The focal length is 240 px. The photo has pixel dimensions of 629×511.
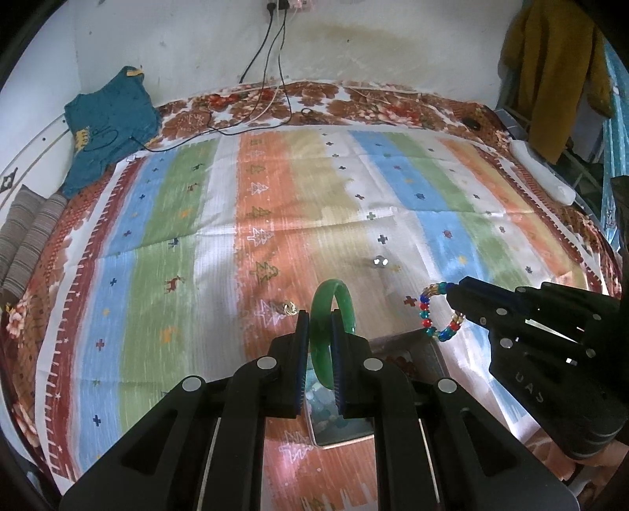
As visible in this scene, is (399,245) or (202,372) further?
(399,245)

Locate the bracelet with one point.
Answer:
[436, 310]

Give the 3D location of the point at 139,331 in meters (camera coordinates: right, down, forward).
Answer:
(-0.239, 0.097, 0.247)

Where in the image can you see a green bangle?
(320, 328)

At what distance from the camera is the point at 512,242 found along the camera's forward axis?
410 millimetres

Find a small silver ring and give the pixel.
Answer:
[380, 260]

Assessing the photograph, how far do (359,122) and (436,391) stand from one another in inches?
31.79

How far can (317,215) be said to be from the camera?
40.2cm

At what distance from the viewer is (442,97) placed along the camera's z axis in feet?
2.826

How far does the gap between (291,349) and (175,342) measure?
241 millimetres

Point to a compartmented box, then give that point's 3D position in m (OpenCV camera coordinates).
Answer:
(413, 346), at (0.103, 0.095, 0.238)

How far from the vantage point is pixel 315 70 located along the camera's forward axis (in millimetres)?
757

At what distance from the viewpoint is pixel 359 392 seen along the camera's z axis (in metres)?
0.067

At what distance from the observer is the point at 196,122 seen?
0.633m

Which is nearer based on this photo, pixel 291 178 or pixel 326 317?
pixel 326 317

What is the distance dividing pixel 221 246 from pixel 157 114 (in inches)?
28.82

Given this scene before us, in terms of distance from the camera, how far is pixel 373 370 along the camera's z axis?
73 mm

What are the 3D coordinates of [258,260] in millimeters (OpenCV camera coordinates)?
(-87, 1, 338)

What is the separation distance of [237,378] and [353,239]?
1.063 feet

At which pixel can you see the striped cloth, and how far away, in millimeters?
[274,219], 390 millimeters

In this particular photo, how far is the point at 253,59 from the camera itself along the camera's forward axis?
67.7cm

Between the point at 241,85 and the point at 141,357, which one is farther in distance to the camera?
the point at 241,85
